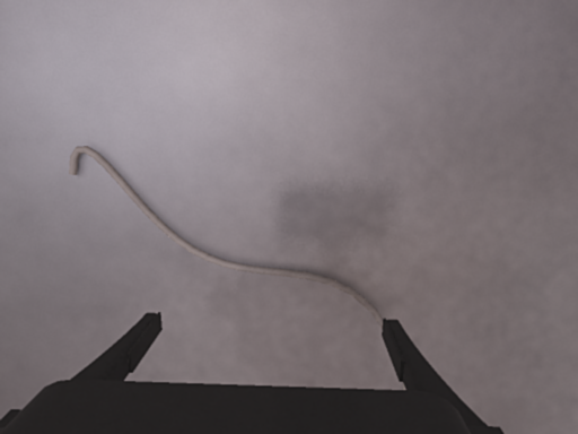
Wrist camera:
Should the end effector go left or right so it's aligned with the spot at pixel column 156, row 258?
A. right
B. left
B
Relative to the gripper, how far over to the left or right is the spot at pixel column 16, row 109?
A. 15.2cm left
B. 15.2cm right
A
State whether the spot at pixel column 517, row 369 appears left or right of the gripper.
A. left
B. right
B
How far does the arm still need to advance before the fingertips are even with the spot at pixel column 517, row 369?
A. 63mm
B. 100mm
B
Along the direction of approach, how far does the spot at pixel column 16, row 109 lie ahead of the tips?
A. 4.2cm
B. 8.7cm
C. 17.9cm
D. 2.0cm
B
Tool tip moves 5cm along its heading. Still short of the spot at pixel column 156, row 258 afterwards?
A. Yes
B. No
A
